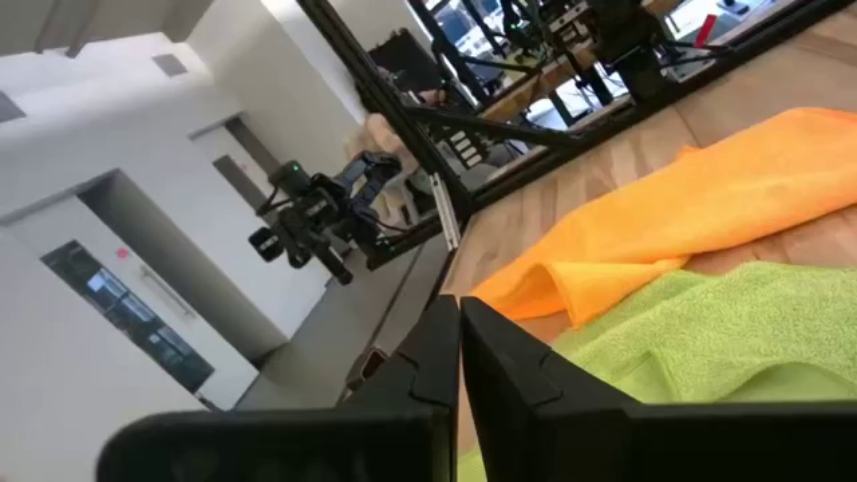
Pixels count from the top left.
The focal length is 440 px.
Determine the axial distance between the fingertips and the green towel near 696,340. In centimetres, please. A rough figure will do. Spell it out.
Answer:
Fifteen centimetres
